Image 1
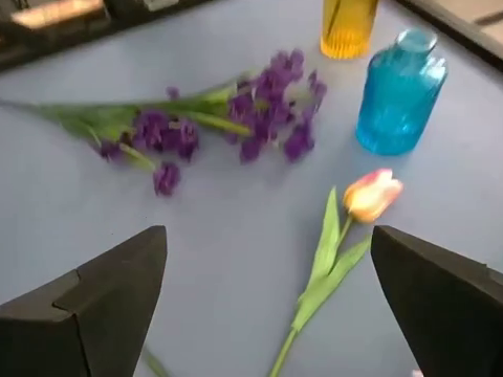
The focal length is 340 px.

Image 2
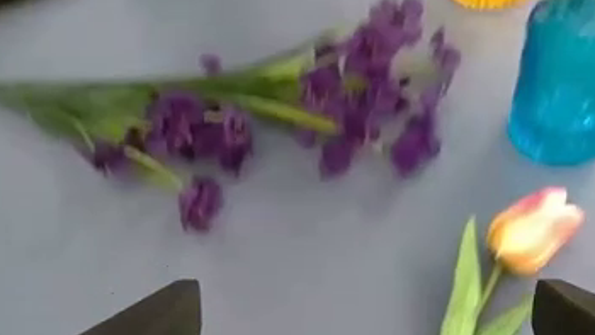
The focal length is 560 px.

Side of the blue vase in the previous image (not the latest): right.
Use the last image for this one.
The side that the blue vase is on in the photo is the right.
